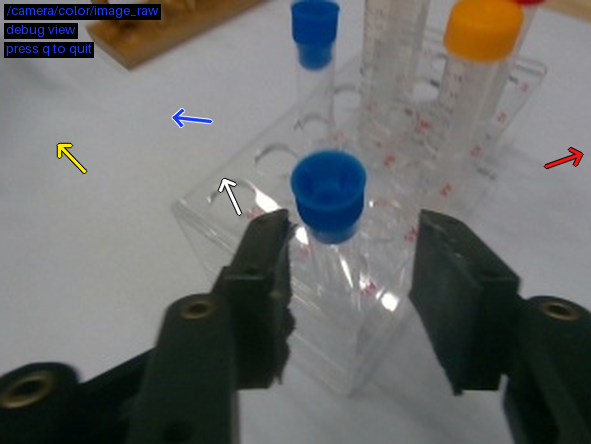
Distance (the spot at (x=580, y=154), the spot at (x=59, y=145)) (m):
0.341
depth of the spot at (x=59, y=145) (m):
0.285
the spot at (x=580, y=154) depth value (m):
0.236
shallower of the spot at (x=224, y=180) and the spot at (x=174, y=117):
spot at (x=224, y=180)
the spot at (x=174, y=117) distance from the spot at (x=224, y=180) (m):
0.162
